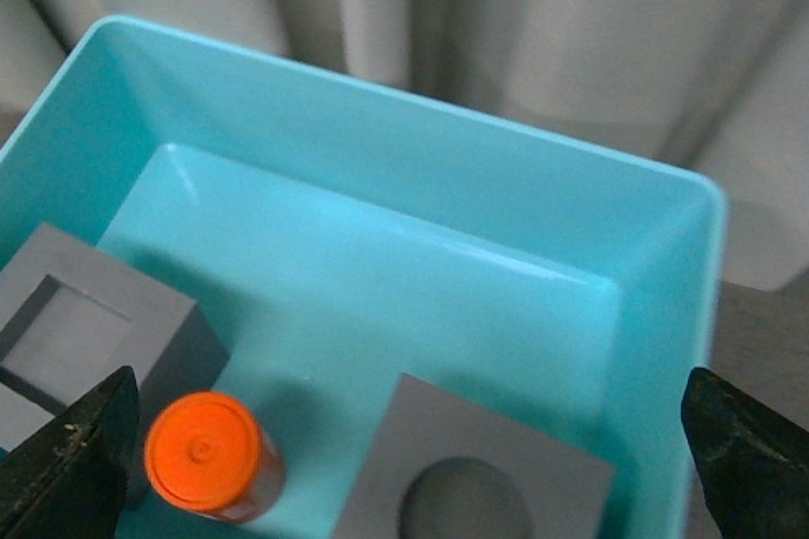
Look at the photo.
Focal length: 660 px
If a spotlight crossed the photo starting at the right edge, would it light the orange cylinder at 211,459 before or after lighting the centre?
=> After
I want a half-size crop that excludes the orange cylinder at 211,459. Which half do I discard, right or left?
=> Left
